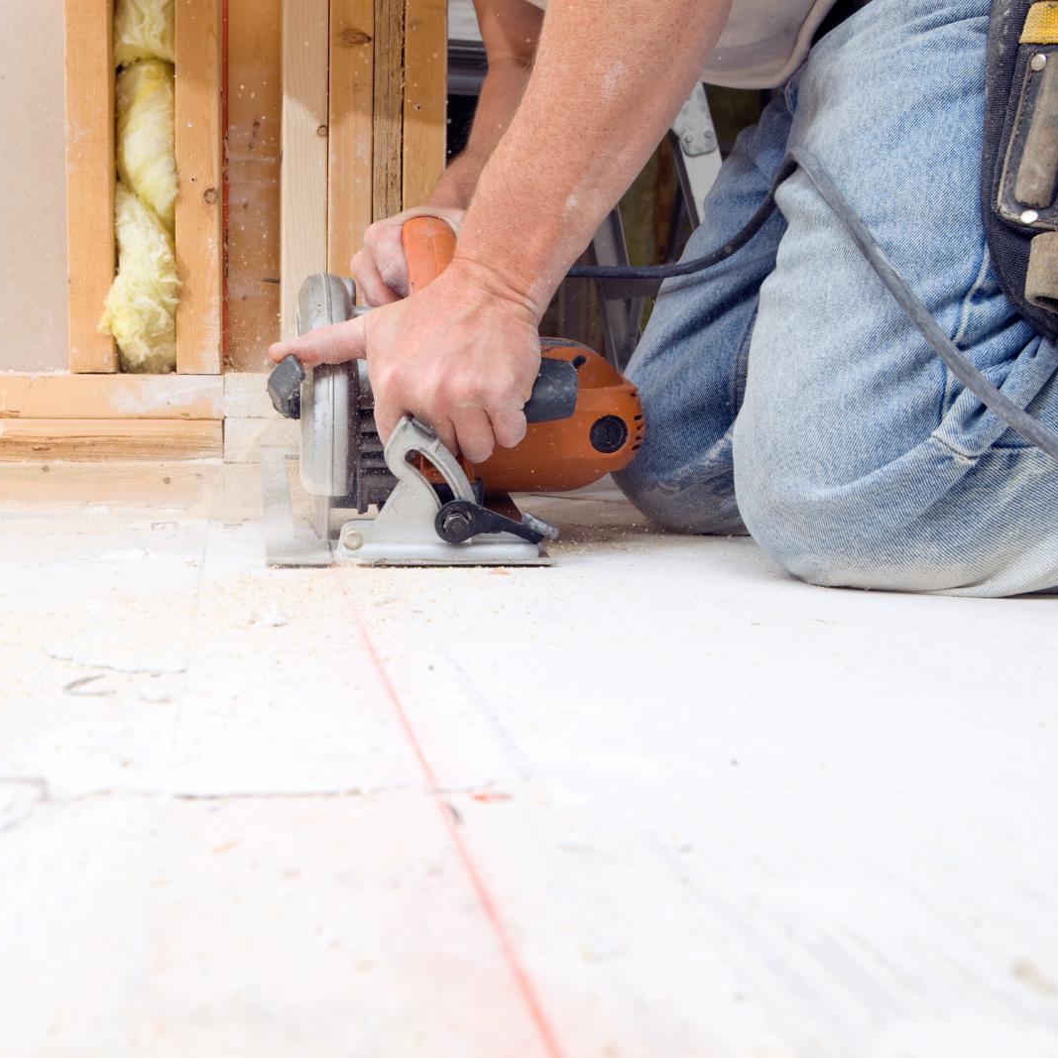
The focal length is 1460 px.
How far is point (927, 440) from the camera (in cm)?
79.7
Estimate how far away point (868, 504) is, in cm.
82.0
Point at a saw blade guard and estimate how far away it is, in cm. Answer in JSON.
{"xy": [328, 394], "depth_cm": 88.9}
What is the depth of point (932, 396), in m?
0.808
